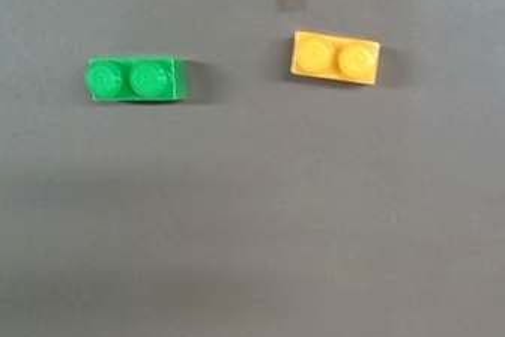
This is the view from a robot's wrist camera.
The yellow block measures 3.1 centimetres across.
The estimate for the length of the yellow block is 6.1 centimetres.
